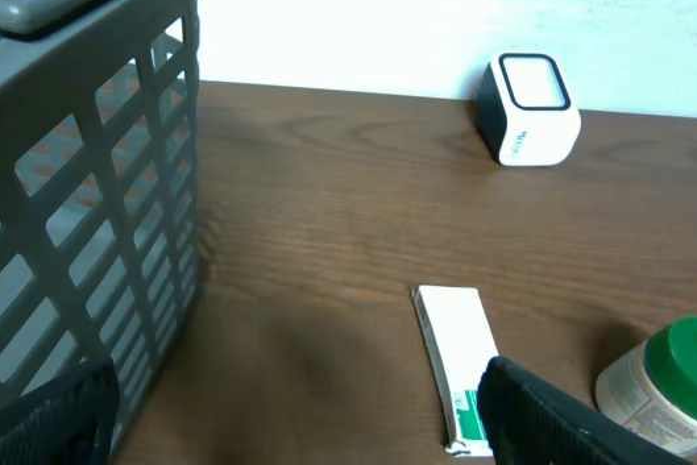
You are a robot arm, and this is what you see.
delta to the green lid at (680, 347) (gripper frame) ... right by 9.2 inches, down by 4.2 inches and forward by 5.1 inches
